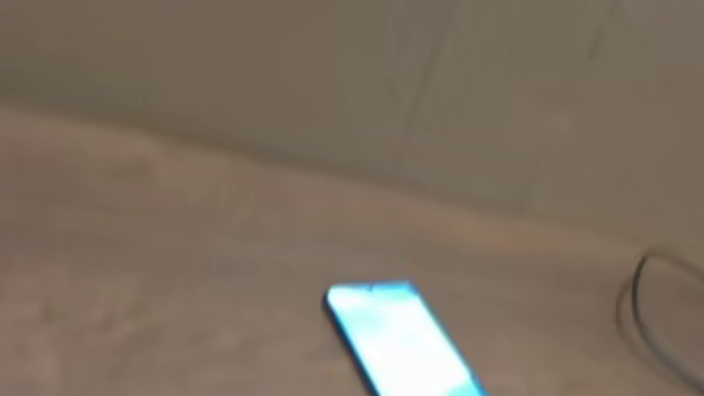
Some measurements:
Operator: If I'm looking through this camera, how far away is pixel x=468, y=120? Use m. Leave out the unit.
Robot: 0.65
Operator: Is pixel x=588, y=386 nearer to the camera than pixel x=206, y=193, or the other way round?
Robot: pixel x=588, y=386
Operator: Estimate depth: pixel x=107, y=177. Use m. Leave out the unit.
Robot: 0.55
